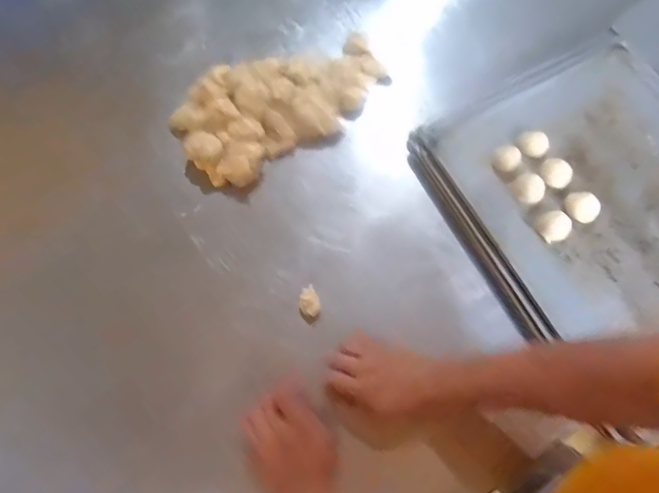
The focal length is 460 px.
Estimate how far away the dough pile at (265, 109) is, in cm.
69.6
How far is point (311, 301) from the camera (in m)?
0.601
